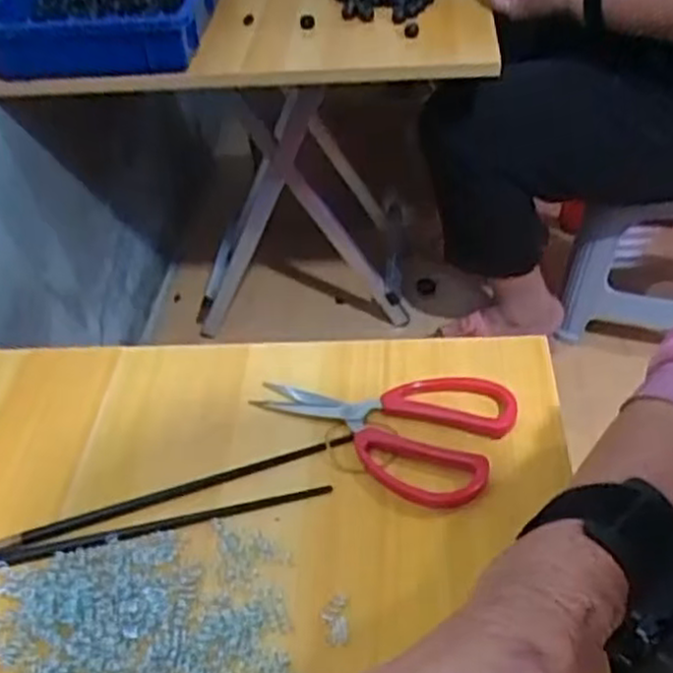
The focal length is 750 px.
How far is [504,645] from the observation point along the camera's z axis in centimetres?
22.9

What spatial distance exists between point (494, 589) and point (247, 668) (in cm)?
14.9

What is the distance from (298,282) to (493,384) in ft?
3.360

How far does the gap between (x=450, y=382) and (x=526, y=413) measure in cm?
5.4

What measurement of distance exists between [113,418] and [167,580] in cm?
14.3

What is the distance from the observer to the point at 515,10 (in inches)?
39.61

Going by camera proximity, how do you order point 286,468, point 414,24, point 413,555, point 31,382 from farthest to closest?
point 414,24, point 31,382, point 286,468, point 413,555

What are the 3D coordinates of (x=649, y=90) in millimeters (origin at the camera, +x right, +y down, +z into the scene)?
(391, -293, 999)

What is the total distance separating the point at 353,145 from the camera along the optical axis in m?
1.468

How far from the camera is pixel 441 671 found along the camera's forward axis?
217 mm

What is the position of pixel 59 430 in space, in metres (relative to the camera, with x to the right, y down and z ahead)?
(-0.181, 0.065, 0.502)

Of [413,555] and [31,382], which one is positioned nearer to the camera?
[413,555]

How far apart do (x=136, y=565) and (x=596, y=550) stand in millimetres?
249

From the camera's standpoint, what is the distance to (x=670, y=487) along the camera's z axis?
28.1 cm

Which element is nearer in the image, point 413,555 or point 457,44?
point 413,555

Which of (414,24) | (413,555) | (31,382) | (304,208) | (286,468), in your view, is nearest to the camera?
(413,555)

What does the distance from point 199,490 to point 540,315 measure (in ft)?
3.136

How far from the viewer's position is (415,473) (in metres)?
0.441

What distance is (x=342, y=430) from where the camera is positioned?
1.544 ft

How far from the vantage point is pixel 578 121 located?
40.97 inches

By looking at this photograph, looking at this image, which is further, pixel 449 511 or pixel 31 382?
pixel 31 382

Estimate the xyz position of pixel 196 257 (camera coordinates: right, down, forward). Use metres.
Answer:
(-0.350, -0.179, 2.012)

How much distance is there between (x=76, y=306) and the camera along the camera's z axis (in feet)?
3.862
